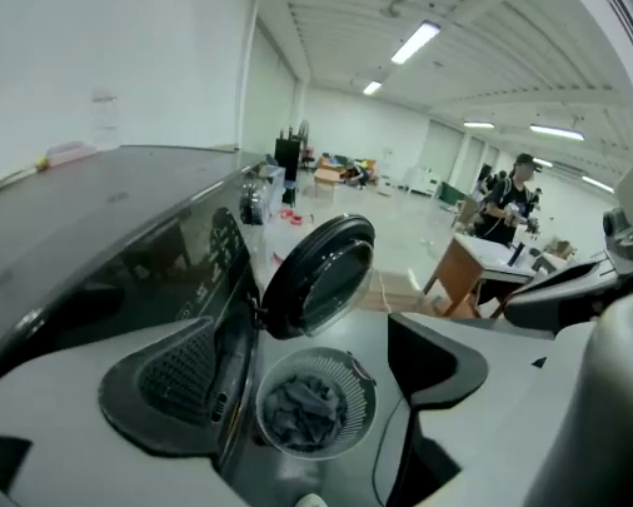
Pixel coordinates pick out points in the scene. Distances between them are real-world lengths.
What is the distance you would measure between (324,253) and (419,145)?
20.879ft

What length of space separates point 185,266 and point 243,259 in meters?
0.133

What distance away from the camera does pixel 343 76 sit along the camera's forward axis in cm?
348.7

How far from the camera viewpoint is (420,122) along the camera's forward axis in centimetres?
454.3

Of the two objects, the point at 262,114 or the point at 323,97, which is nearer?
the point at 262,114

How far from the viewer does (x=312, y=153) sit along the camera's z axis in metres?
5.244

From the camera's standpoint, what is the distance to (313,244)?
0.435 meters

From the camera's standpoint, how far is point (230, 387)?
0.429 meters

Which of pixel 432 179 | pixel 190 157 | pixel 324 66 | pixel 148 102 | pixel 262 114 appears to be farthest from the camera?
pixel 432 179

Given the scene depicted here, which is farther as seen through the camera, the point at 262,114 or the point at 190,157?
the point at 262,114

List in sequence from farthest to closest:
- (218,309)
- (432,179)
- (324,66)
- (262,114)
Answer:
(432,179) → (324,66) → (262,114) → (218,309)

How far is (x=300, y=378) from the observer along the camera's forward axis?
649mm

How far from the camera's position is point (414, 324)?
0.240 feet

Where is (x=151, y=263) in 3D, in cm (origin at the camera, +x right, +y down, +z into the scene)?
(-9.3, 0.9, 8.6)

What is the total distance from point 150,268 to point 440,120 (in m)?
7.156

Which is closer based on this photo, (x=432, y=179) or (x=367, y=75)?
(x=367, y=75)

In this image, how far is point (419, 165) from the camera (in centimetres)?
523.8

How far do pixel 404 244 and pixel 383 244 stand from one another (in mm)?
388

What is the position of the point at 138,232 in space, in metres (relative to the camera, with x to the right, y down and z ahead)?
(-0.093, -0.008, 0.074)

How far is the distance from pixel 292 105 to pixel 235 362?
5.245 m

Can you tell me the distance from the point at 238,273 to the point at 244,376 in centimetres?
42.1

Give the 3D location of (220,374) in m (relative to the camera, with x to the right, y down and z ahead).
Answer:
(-0.245, 0.334, 0.434)

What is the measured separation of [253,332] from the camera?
491 mm
